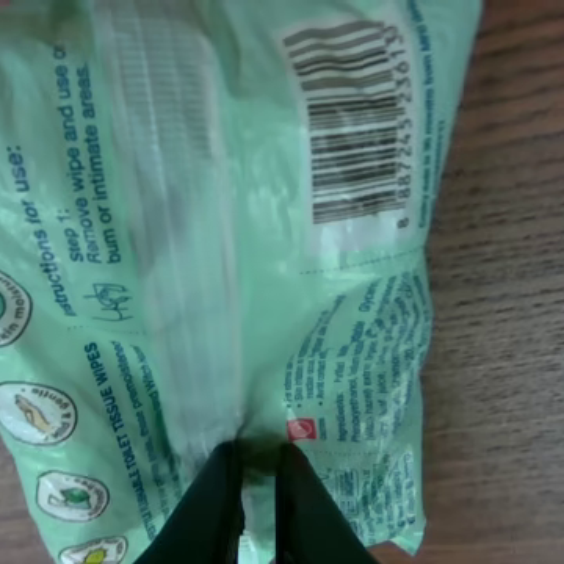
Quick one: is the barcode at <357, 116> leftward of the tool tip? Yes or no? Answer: no
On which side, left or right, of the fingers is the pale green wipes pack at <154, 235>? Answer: left
